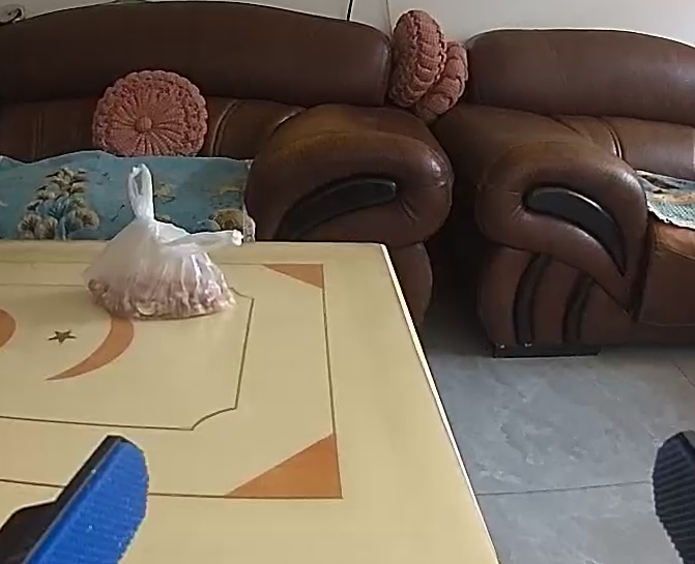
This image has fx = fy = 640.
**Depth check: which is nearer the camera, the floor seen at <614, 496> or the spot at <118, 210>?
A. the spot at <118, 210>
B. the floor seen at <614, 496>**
B

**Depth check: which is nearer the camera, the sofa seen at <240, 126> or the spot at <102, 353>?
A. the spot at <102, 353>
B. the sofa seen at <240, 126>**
A

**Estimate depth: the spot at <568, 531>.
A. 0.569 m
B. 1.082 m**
B

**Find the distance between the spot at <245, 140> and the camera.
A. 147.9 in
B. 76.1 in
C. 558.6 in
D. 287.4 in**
B

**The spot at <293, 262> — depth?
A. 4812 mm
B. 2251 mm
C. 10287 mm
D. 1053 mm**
D

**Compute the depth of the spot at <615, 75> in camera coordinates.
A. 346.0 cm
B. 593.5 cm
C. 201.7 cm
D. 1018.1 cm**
C

